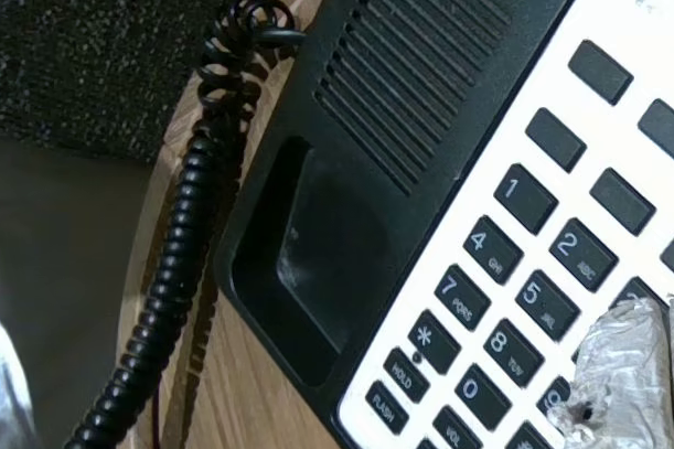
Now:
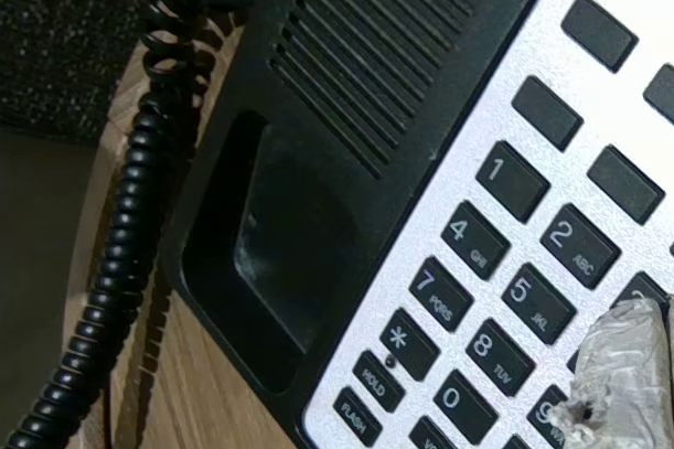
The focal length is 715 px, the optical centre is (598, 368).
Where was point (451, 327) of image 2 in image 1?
[471, 326]
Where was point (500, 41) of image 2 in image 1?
[516, 78]
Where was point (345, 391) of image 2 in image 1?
[376, 384]
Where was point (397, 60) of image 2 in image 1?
[427, 92]
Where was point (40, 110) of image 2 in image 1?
[95, 133]
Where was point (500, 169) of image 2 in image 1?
[515, 188]
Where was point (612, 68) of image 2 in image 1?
[611, 102]
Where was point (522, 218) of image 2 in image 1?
[533, 231]
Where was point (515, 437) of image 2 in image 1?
[526, 423]
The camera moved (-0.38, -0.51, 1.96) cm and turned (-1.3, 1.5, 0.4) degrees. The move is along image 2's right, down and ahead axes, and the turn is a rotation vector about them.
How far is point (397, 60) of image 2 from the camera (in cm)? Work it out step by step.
Match in image 1: (427, 92)
Lens distortion: small
Without the rotation = (427, 92) rotated by (1.3, -1.5, -0.4) degrees = (403, 73)
Parallax in y = 73 - 60 = 13 px
Pixels from centre = 73 - 368 = -295 px
Depth = (focal length * move down - pixels from centre * move ahead) / parallax = (715 * (-0.51) - (-295) * 1.96) / 13 = (-364.65 - (-578.2)) / 13 = 213.55 / 13 = 16.4 cm
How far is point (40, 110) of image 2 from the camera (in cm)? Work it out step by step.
Match in image 1: (95, 133)
Lens distortion: too large to triangulate
Depth ≈ 36.8 cm
